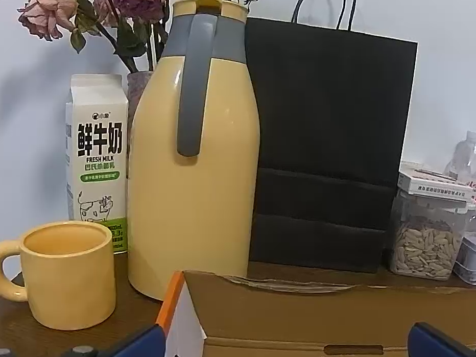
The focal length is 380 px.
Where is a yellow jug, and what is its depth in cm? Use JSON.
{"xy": [192, 166], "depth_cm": 33.9}
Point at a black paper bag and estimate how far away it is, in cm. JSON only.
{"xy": [330, 136], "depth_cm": 48.7}
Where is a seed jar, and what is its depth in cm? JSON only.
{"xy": [427, 228], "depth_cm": 51.3}
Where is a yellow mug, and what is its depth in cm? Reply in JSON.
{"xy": [65, 274], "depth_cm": 28.9}
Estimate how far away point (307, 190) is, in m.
0.51
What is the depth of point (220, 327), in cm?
32.5
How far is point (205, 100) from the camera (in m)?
0.30
